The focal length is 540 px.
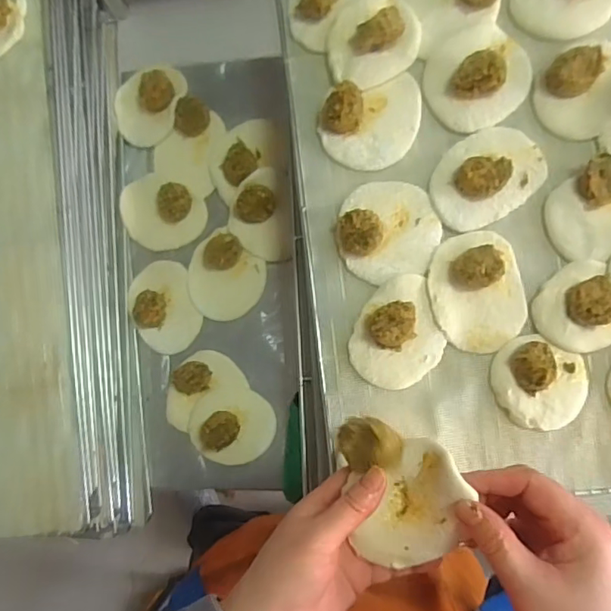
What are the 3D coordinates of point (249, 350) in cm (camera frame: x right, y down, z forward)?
(-6.5, 5.6, 61.6)

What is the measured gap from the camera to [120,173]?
65.4 cm

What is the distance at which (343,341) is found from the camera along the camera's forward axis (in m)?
0.520

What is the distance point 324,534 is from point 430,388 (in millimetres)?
235

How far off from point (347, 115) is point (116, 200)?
28.3 centimetres

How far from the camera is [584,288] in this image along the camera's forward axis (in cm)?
48.8

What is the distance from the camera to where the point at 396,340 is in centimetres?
49.0

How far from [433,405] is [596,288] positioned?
0.166m

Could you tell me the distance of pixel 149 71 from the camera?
653 mm

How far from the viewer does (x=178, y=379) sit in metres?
0.595

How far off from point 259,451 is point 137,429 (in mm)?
147

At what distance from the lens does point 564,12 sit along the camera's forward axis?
1.832 feet

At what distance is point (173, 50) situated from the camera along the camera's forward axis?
1.624 m

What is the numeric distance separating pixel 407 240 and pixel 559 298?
5.63 inches

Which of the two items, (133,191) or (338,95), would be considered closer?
(338,95)

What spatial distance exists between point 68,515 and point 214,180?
15.90 inches

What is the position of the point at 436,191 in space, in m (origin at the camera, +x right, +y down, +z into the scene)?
(0.120, -0.100, 0.535)

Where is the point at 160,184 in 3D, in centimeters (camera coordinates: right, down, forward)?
(-17.3, -13.7, 65.7)

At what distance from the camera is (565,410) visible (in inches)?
18.95

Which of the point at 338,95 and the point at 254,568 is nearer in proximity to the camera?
the point at 254,568

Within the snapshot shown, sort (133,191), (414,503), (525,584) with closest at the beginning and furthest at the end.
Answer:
1. (525,584)
2. (414,503)
3. (133,191)

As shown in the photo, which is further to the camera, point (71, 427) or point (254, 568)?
point (71, 427)

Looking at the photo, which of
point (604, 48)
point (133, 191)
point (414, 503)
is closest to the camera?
point (414, 503)
